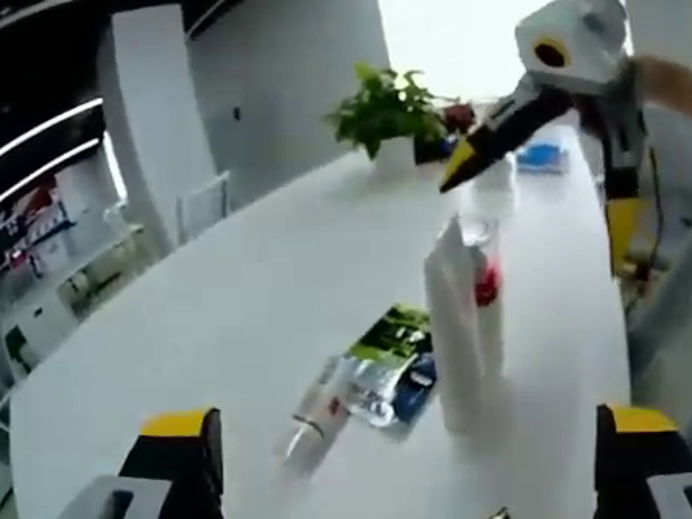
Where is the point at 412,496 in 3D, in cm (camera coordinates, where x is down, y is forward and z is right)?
(18.0, 20.1, 4.3)

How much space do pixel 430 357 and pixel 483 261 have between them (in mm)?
158

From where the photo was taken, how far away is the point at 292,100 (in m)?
2.534

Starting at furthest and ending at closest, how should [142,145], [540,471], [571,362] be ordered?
[142,145], [571,362], [540,471]

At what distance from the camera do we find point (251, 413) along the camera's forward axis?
0.323m

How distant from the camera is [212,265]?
75.0 centimetres

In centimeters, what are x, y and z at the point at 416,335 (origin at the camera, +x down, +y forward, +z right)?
(8.4, 35.2, 7.7)

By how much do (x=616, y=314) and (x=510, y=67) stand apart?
2.041m

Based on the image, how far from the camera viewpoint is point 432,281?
140mm

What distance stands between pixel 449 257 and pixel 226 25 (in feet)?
11.047

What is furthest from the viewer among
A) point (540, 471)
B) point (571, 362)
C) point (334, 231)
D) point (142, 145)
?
point (142, 145)

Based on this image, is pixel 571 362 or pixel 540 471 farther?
pixel 571 362

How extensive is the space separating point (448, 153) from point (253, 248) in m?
0.716

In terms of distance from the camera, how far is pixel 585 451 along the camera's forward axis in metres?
0.174

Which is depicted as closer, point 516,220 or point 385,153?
point 516,220

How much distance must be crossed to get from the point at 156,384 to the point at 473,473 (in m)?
0.430

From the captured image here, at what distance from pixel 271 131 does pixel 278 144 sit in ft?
0.430

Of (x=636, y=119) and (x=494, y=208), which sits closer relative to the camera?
(x=636, y=119)

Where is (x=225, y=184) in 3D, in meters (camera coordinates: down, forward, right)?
(-0.330, 1.384, -0.546)

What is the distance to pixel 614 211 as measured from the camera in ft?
0.484

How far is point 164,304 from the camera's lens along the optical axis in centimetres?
64.1

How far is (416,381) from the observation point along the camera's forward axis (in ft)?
0.982

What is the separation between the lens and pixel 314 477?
0.238 meters
